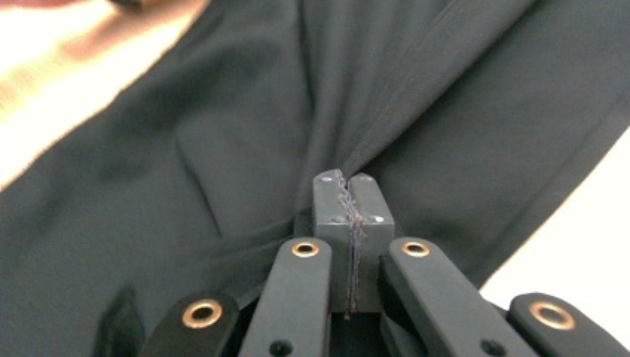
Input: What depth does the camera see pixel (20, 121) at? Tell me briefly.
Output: About 21.0 cm from the camera.
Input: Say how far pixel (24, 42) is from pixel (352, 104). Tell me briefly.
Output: About 27.4 cm.
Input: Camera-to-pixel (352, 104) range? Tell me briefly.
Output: 16.7 cm or so.
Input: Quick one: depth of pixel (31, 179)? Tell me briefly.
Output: 17.9 cm.
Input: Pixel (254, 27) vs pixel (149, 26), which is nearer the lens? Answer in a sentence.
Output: Pixel (254, 27) is in front.
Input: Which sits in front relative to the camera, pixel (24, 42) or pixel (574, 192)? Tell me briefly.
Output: Pixel (574, 192), it seems.
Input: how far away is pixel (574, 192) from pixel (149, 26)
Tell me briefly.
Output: Best guess: 27.0 cm.
